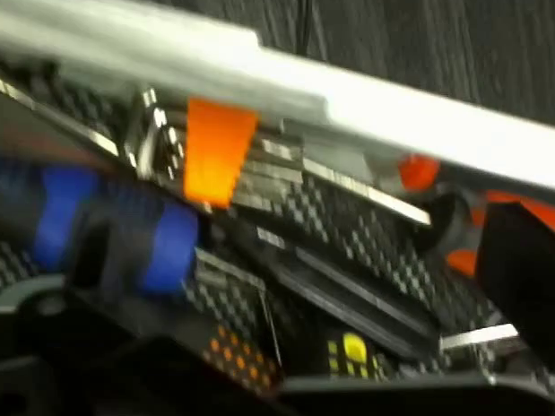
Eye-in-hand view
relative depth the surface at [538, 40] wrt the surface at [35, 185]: 1030 mm
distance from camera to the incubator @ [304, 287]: can't see any incubator
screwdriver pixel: [243, 359]
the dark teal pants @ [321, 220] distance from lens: not in the image
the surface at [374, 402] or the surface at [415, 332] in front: the surface at [374, 402]
